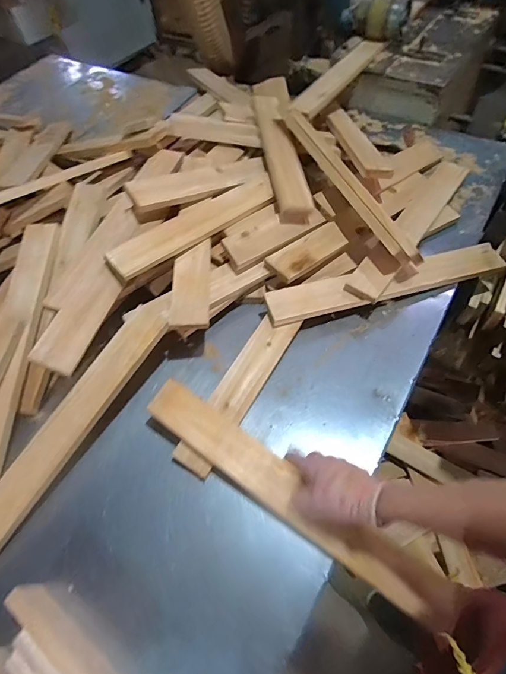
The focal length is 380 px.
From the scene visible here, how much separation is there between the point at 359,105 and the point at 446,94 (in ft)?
1.085

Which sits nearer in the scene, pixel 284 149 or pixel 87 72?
pixel 284 149

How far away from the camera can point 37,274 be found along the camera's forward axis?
2.448 feet

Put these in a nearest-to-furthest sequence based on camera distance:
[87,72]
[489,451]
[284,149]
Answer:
[284,149] < [489,451] < [87,72]

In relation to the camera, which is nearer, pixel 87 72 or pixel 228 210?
pixel 228 210

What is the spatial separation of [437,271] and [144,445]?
27.41 inches

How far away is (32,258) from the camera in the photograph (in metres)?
0.758

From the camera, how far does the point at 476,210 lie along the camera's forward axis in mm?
956

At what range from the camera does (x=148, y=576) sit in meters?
0.549

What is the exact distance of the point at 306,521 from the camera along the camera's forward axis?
1.821ft

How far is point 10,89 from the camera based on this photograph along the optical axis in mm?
1505

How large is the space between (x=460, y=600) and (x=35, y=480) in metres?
0.630

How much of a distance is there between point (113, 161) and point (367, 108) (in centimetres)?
84.0

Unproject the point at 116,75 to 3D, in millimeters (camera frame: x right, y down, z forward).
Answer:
(-599, -1152, 1656)

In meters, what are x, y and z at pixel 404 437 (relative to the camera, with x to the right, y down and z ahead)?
(0.508, 0.337, 1.283)

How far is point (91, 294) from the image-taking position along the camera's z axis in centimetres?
68.5

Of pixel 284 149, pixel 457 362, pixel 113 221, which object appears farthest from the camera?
pixel 457 362

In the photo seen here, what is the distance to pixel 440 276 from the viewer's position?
82.2 centimetres

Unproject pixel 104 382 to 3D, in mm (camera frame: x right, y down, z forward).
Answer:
(-251, 77, 638)

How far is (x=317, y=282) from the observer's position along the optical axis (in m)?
0.765

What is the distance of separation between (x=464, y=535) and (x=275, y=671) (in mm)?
308

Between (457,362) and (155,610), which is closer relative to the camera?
(155,610)

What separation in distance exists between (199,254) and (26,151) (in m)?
0.768
